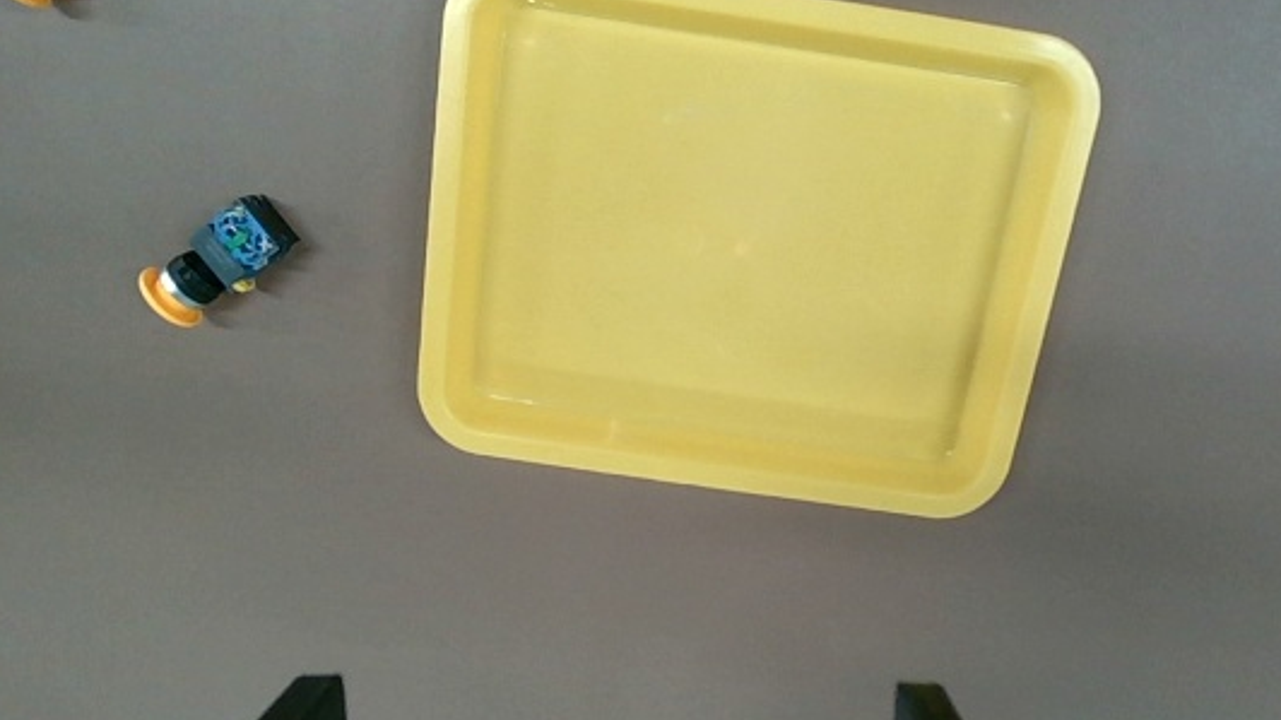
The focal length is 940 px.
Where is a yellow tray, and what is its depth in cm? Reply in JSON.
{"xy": [747, 227], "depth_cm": 51.3}
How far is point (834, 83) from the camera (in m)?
0.492
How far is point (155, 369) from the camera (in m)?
0.540
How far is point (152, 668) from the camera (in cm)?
59.5
